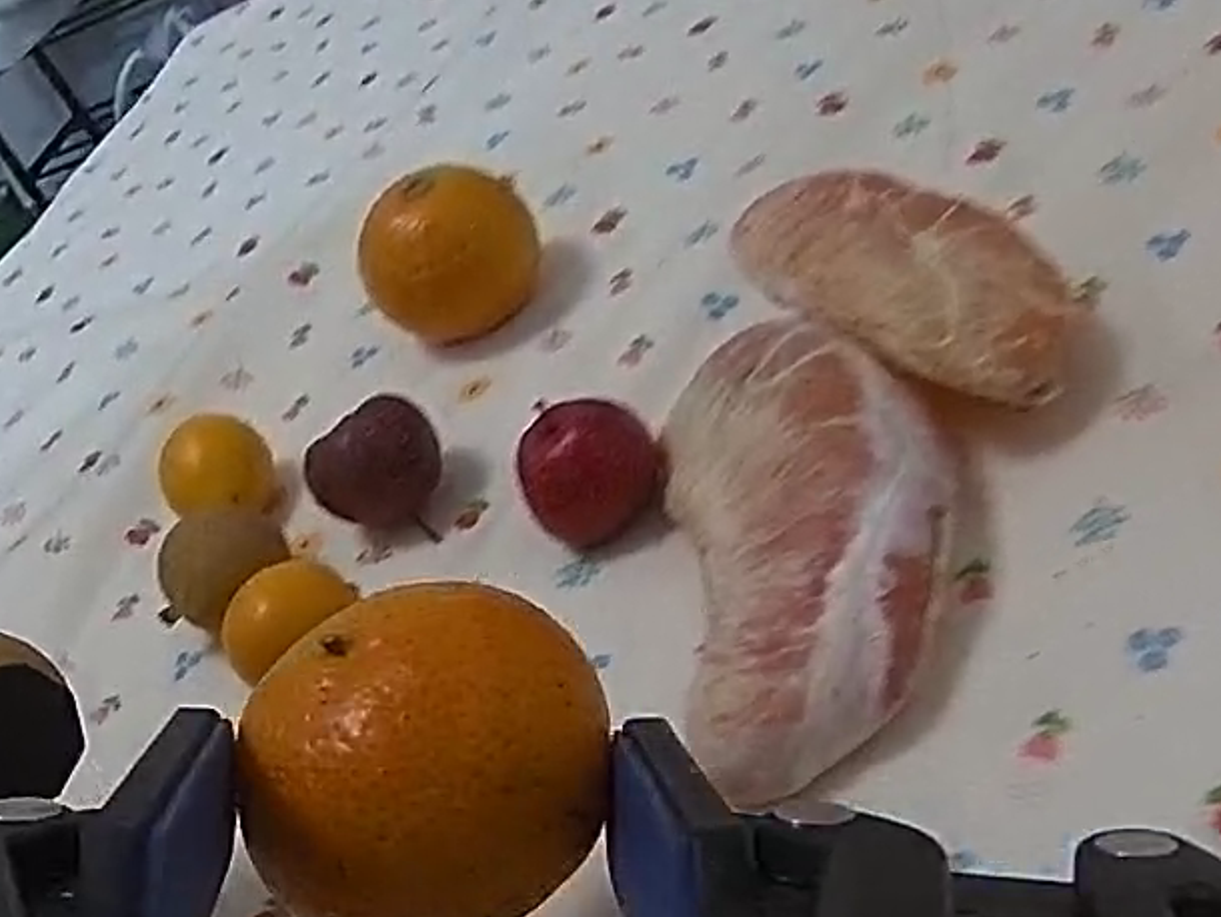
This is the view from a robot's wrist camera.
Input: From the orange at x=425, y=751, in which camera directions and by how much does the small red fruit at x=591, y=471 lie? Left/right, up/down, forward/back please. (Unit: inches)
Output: 1.1 inches right / 0.7 inches up / 4.6 inches forward
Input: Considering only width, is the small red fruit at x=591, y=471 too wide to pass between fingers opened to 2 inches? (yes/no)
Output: No
